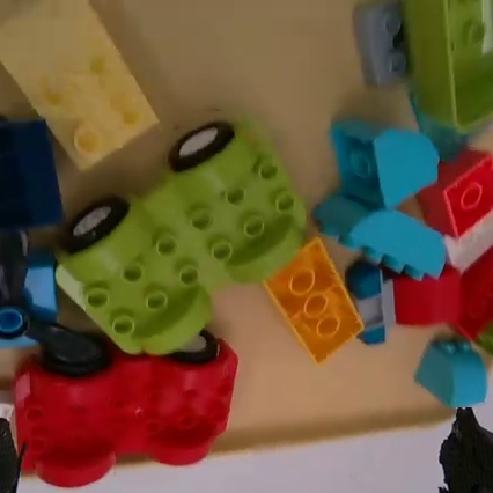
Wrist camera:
- fingers to the pale yellow rectangular block @ (71, 80) forward along the gripper's axis: 8.4 cm
- alignment offset from the gripper axis to the pale yellow rectangular block @ (71, 80): 4.9 cm left / 6.8 cm up
